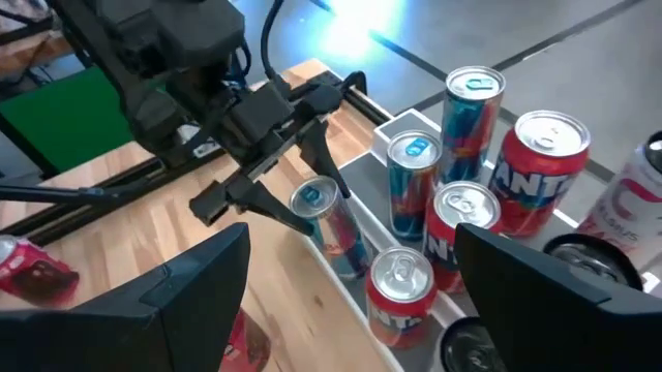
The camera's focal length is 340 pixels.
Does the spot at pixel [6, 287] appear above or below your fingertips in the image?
below
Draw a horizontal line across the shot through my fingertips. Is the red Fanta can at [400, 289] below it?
yep
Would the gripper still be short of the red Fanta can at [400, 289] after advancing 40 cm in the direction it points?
nope
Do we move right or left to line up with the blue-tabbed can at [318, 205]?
left
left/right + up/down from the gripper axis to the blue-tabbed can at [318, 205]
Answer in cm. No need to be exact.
left by 2 cm, down by 7 cm
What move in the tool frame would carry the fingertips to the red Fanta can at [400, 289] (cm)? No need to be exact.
right by 5 cm, down by 13 cm, forward by 14 cm
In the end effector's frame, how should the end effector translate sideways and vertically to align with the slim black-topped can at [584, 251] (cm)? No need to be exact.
right by 16 cm, down by 6 cm
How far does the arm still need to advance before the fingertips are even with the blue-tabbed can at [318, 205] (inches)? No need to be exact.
8 in
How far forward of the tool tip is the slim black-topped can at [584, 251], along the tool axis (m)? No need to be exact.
0.09 m
